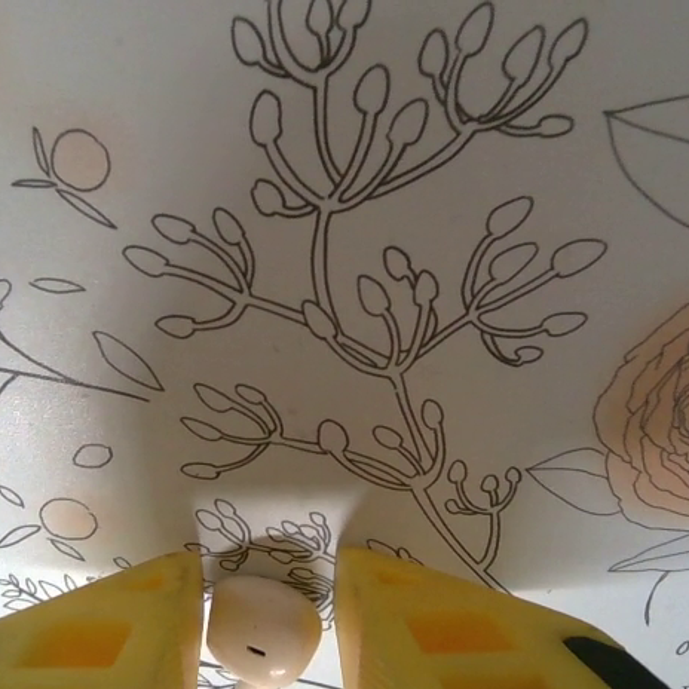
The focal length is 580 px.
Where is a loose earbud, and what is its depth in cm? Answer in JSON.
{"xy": [262, 642], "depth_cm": 8.5}
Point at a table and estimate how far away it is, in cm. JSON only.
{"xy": [227, 180], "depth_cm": 6.5}
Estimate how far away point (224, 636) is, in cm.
8.7
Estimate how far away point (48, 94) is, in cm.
6.2
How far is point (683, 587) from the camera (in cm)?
9.0
